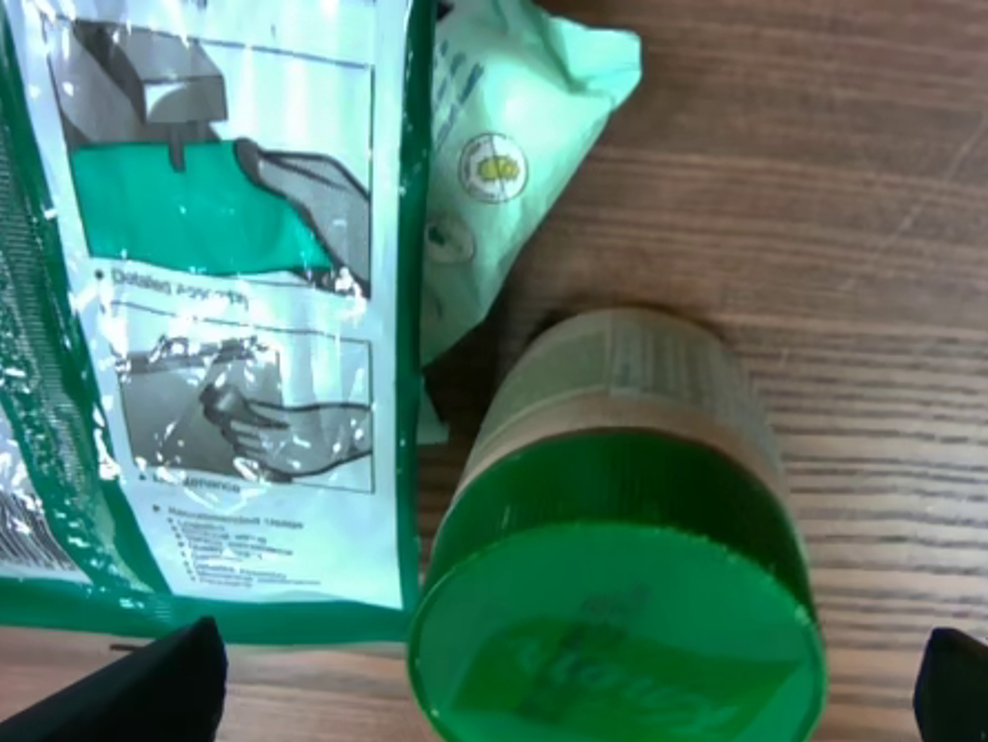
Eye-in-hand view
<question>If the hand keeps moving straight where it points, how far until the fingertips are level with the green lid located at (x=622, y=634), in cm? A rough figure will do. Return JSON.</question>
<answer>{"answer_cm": 1}</answer>
